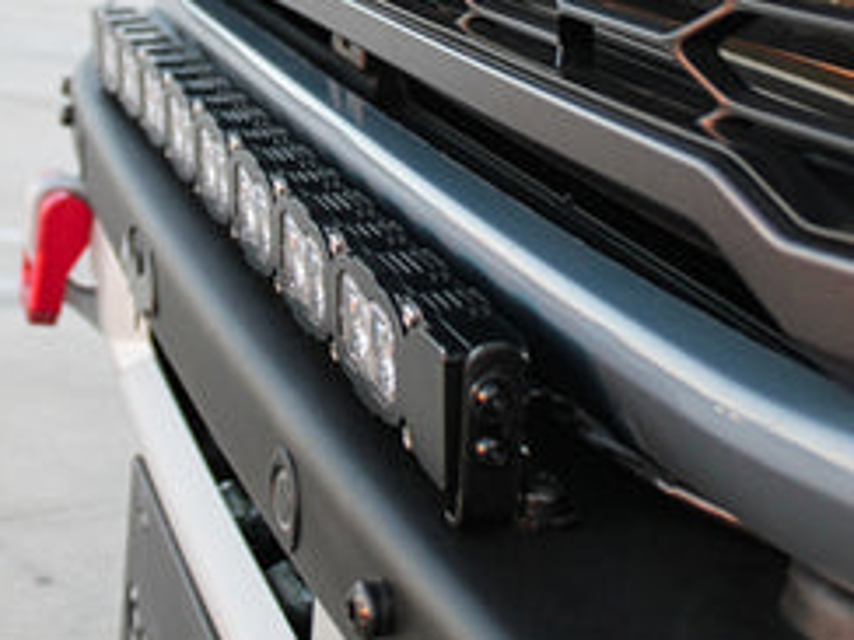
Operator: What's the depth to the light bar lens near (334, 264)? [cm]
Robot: The camera is 169.8 cm from the light bar lens near (334, 264).
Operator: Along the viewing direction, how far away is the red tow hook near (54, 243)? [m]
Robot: Maybe 2.362 m.
